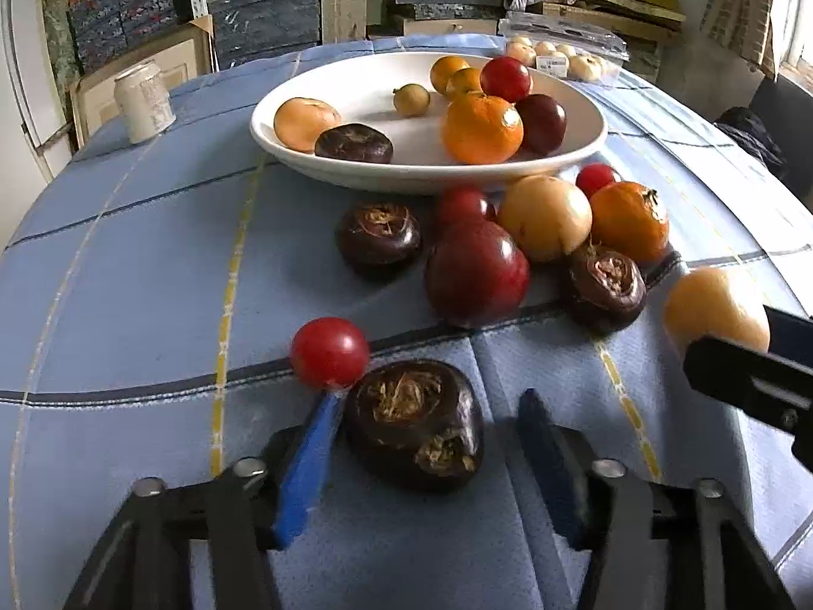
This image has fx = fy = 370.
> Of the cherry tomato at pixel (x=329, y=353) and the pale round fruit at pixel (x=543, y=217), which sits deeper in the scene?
the pale round fruit
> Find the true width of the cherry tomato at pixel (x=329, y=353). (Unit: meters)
0.028 m
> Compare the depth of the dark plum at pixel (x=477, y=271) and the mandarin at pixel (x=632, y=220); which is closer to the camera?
the dark plum
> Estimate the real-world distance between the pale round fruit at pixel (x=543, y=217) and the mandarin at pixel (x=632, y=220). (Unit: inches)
1.9 in
